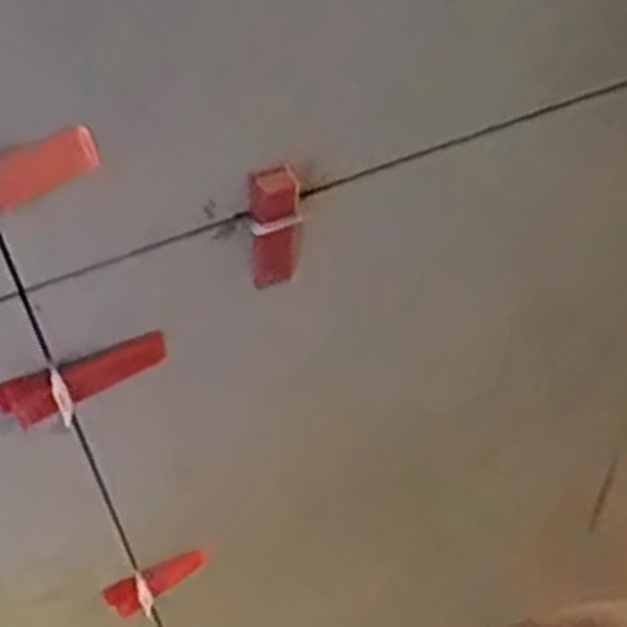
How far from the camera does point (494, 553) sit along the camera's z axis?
37.06 inches

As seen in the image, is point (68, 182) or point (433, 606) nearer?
point (68, 182)

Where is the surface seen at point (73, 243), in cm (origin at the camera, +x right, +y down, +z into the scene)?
(-10.9, -3.2, 46.9)

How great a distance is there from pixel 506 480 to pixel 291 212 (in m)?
0.506

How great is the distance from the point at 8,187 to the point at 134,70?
7.4cm

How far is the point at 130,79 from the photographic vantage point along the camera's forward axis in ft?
1.407

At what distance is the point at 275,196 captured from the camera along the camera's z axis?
0.489 m

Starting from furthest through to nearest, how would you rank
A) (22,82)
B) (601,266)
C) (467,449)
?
1. (467,449)
2. (601,266)
3. (22,82)

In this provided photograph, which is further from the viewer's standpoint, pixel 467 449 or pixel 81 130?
pixel 467 449

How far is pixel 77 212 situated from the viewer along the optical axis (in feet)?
1.511

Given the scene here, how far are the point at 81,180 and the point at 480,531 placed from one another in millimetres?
602

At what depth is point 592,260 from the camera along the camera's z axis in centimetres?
80.6

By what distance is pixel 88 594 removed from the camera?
0.659 m

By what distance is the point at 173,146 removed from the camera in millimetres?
458

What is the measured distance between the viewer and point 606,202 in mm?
754

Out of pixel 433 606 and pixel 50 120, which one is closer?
pixel 50 120

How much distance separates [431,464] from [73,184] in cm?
52.9

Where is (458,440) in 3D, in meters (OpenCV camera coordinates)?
(0.131, 0.115, 0.891)

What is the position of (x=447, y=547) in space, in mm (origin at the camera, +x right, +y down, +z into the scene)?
(127, 222, 927)

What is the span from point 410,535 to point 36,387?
0.501 metres

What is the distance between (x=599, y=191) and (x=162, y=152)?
404 millimetres

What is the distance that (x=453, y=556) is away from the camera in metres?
0.932

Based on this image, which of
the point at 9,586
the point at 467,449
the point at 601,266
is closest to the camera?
the point at 9,586
